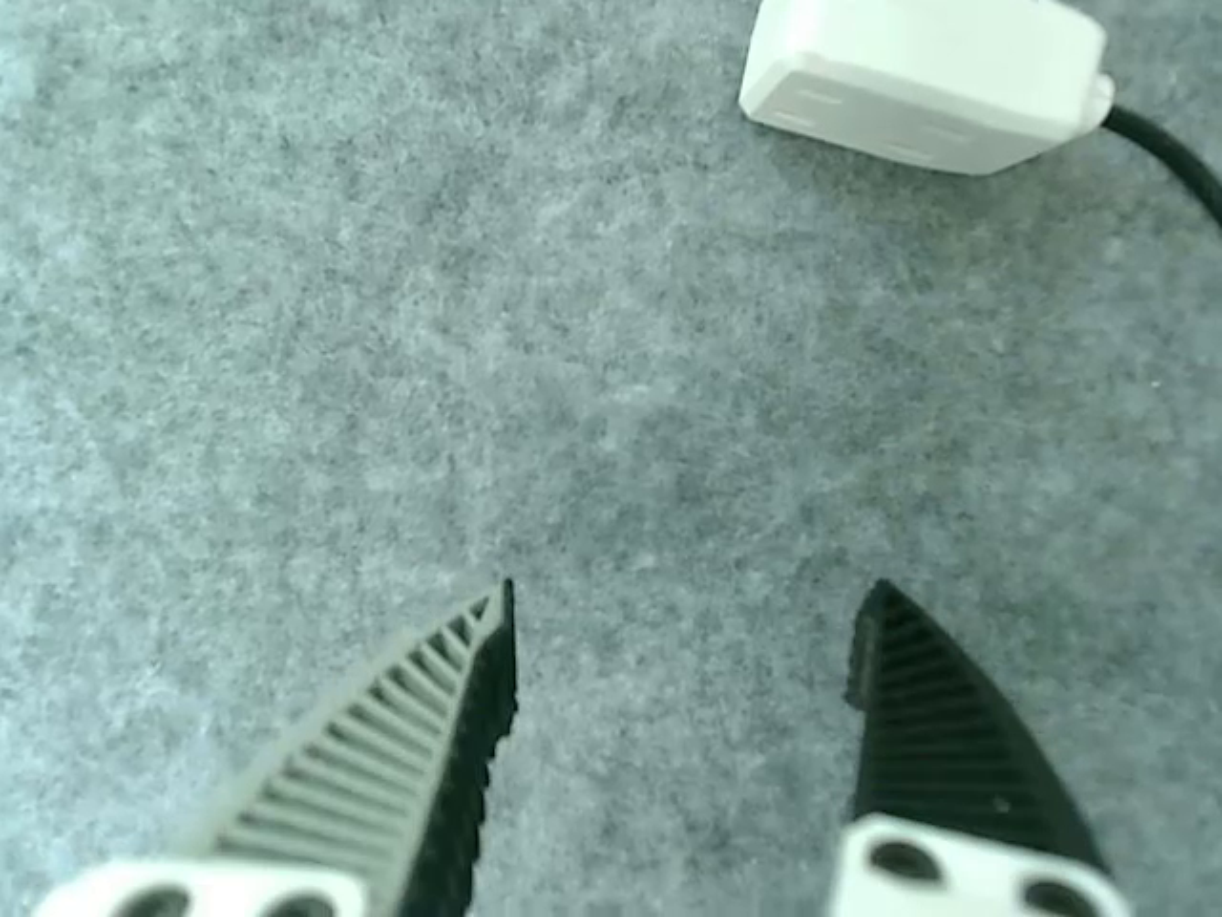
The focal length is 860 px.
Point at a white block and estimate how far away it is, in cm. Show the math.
Position in the image: (969, 86)
Opposite edges: (741, 86), (1114, 86)
Span in pixels = 1114 - 741 = 373 px
Physical span ~ 6.1 cm
Distance = focal length * physical span / span in pixels = 860 * 6.1 / 373 = 14.1 cm
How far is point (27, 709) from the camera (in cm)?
15.7
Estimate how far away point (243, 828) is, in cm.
8.1
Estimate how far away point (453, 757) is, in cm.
9.1
